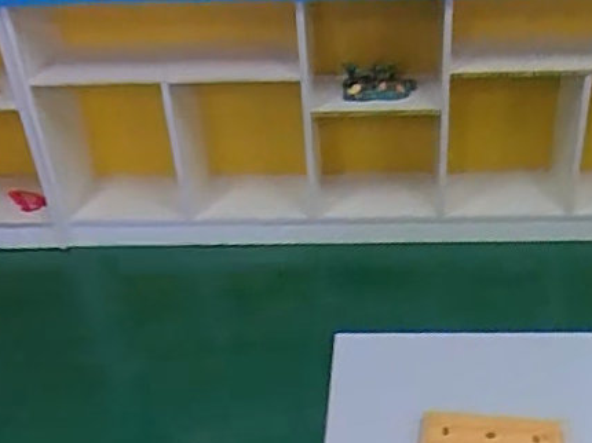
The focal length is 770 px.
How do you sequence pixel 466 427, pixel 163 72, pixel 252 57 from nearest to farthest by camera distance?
pixel 466 427
pixel 252 57
pixel 163 72

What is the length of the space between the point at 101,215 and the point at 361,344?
6.405 ft

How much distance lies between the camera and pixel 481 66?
2.22 m

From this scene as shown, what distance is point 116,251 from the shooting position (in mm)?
2646

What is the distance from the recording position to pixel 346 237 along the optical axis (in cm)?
254.7

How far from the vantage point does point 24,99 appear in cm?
252.1

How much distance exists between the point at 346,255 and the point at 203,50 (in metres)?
0.79

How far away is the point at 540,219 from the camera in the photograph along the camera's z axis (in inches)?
95.31

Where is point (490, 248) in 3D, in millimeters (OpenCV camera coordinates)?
(646, 89, 2500)

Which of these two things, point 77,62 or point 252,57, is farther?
point 77,62

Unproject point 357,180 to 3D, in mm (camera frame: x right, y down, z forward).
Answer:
(203, -130, 2530)

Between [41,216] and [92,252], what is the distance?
212mm

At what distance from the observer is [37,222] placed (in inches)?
104.63

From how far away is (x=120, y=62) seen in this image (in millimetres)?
2362

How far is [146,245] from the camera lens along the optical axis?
2592mm

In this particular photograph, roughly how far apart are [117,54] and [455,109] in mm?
1032

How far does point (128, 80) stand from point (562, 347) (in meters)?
1.89

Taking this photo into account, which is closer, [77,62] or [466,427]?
[466,427]

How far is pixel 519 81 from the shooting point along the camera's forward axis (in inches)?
89.73

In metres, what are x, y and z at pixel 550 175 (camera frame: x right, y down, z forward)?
(0.858, -0.156, 2.553)

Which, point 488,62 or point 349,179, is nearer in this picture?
point 488,62

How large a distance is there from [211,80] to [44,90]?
58.4 centimetres

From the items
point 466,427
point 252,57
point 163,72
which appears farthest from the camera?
point 163,72
